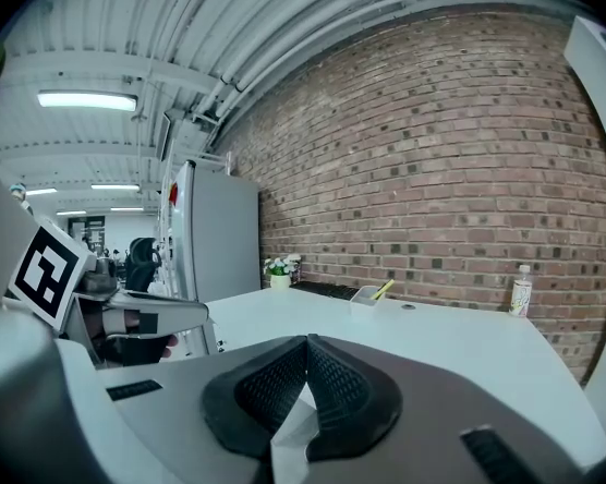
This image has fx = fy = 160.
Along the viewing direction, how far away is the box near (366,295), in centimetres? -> 57.5 cm
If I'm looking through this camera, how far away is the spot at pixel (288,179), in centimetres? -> 110.4 cm
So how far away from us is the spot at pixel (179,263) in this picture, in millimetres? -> 954 mm
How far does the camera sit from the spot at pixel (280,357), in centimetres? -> 7.3 cm
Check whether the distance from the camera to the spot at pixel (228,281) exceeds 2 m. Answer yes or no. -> no
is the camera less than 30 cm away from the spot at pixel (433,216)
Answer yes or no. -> no
